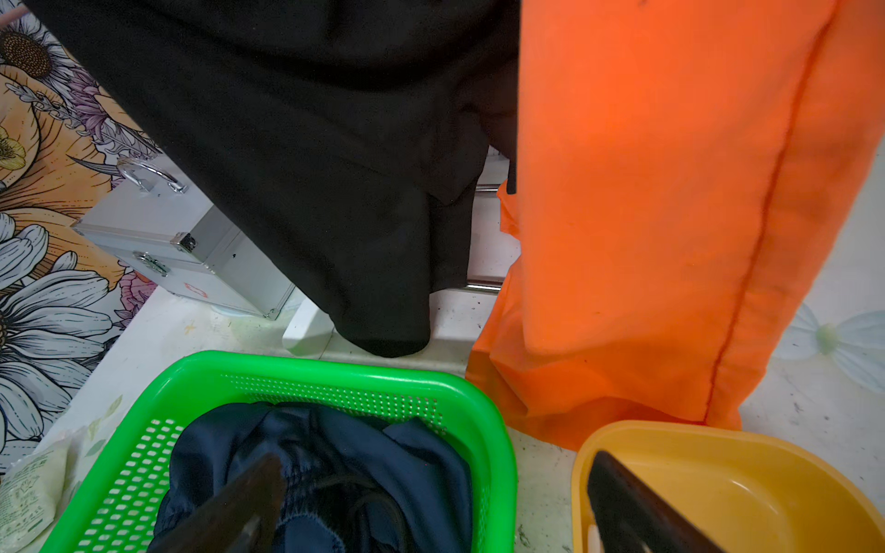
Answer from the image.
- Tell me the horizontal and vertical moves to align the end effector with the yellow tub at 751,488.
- 23.8 cm right and 14.1 cm down
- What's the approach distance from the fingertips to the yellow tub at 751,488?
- 8.5 cm
